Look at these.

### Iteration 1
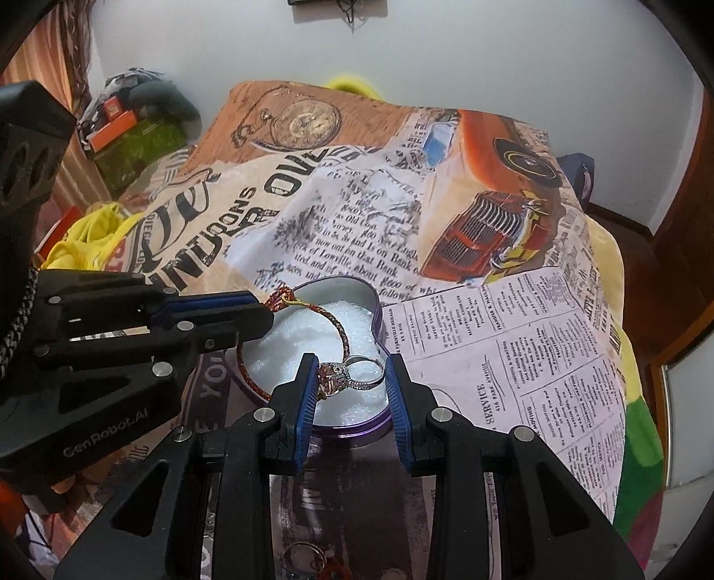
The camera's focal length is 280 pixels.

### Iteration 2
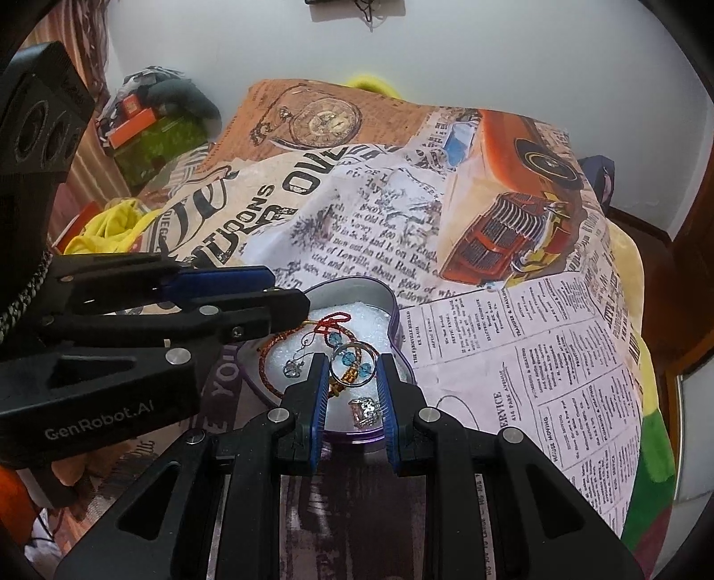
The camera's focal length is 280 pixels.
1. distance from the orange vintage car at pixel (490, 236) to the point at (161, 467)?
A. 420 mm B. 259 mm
B
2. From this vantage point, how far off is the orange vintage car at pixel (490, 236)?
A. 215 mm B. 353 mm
A
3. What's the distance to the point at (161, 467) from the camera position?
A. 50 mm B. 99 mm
A
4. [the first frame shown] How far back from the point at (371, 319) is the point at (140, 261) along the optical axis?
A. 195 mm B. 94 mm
B
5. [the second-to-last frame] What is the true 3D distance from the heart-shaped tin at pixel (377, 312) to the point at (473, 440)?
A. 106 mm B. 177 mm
A
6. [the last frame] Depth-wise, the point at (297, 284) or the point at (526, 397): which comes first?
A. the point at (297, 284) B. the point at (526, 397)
B
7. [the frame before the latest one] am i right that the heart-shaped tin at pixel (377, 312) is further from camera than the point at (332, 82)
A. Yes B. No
B
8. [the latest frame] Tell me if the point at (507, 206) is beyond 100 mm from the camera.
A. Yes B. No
A
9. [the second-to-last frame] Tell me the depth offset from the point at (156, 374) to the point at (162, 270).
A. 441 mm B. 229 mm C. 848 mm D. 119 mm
D
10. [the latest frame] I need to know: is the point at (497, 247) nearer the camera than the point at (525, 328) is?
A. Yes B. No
B
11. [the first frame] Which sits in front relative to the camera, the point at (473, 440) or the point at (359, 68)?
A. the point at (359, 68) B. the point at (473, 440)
B
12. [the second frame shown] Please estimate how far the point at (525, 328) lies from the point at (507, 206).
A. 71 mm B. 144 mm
B
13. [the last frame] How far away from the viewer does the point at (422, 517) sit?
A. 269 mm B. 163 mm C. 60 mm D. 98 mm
D
